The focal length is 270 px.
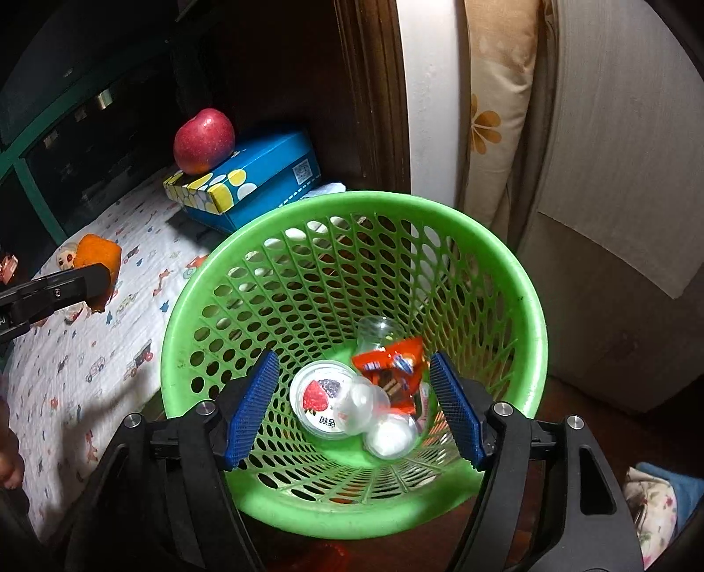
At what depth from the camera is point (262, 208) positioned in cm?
31.1

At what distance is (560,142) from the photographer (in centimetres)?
28.3

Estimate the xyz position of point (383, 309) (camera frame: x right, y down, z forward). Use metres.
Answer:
(0.038, 0.033, 0.347)

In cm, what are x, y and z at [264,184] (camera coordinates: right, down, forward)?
(-10.7, -11.9, 29.6)

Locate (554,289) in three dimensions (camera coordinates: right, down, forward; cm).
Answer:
(43.0, 1.1, 46.7)

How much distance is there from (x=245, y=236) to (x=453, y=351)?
24.2cm

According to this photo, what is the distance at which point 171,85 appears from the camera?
54.3 cm

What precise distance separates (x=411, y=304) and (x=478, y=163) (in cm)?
38.5

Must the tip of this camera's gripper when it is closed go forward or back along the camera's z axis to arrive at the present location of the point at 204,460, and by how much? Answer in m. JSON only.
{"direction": "back", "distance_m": 0.078}

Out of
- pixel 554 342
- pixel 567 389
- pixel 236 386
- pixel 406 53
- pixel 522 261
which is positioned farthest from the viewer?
pixel 567 389

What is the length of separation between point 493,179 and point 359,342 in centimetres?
44.3

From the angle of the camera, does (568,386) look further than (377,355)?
Yes

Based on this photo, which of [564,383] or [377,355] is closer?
[377,355]

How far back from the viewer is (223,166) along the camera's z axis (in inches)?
11.50

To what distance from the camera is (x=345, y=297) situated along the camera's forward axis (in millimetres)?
335

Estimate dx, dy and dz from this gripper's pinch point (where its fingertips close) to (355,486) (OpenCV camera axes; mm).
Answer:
(0, 120, 38)

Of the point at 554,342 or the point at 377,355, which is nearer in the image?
the point at 377,355

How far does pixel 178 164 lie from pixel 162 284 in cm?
16.2

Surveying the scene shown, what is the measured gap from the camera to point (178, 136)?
0.252 meters

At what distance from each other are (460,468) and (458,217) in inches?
7.22

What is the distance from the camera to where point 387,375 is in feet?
1.021

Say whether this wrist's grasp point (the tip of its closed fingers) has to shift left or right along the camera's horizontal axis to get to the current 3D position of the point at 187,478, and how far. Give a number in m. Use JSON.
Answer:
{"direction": "left", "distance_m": 0.042}

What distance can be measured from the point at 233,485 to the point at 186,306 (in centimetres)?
14.4

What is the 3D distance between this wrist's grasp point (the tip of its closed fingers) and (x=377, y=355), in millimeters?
192

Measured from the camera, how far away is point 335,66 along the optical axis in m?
0.223

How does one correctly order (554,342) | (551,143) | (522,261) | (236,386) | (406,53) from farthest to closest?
(554,342) > (522,261) > (551,143) > (406,53) > (236,386)

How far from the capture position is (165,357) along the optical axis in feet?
0.511
